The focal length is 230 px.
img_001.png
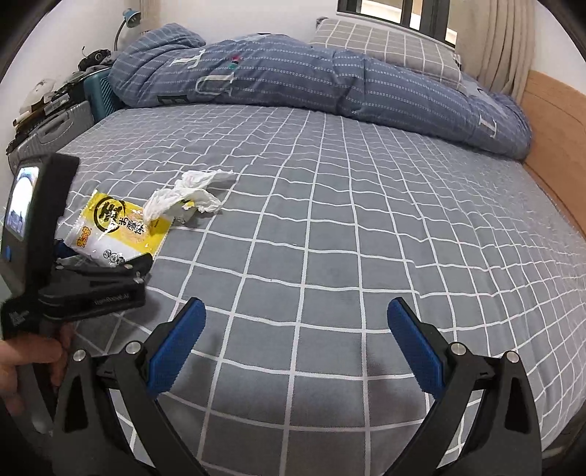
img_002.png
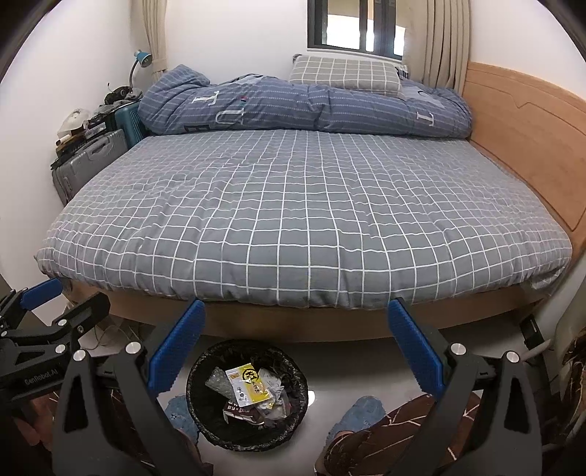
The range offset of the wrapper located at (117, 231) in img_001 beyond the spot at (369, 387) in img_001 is 63 millimeters.
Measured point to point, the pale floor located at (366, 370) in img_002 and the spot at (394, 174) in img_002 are 641 millimeters apart.
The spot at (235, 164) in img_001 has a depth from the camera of 319 millimeters.
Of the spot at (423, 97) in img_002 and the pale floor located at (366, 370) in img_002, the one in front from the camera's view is the pale floor located at (366, 370) in img_002.
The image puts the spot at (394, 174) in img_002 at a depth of 611 millimeters.
